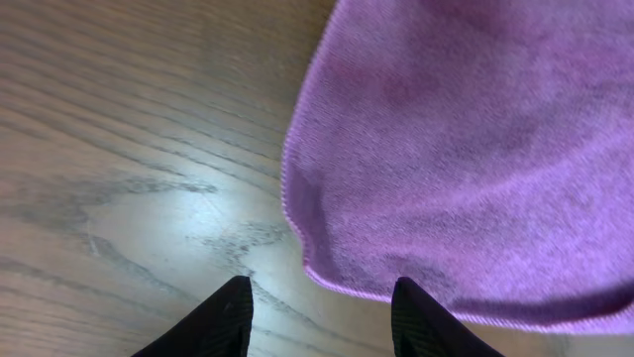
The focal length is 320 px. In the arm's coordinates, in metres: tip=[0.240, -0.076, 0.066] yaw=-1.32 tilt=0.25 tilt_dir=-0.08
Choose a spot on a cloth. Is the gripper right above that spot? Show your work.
Cloth: pixel (459, 164)
Spot straight below the gripper: (307, 214)
Gap right in the image ≈ 0.081 m
Gap up in the image ≈ 0.025 m
Image right, in the arm's axes = (cos(yaw), sin(yaw)) = (cos(-1.32), sin(-1.32)) = (0.248, -0.969)
Image up, in the arm's axes = (-sin(yaw), cos(yaw)) = (0.969, 0.248)
Move = gap right × image right + gap up × image up = 0.081 × (0.248, -0.969) + 0.025 × (0.969, 0.248) = (0.044, -0.072) m
New position = tip + move = (0.240, -0.076) + (0.044, -0.072) = (0.284, -0.148) m
Distance to move = √(0.044² + (-0.072)²) = 0.084 m
Lined up (within 0.02 m)? 0.084 ≥ 0.02, so no
